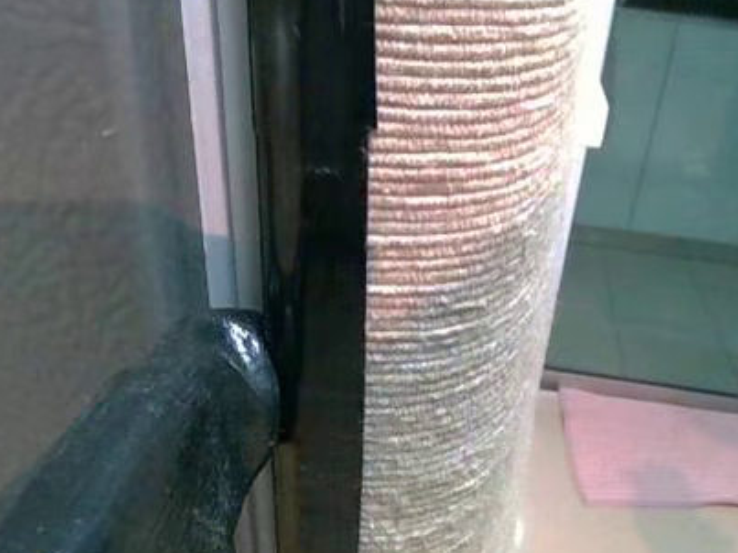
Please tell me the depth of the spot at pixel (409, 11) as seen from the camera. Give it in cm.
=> ~7 cm
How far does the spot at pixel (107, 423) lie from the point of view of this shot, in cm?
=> ~7 cm
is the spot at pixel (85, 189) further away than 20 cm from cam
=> No
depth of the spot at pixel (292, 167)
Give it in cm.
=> ~8 cm
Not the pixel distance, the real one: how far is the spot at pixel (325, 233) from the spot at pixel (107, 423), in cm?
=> ~3 cm
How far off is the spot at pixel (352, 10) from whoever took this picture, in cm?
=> ~7 cm
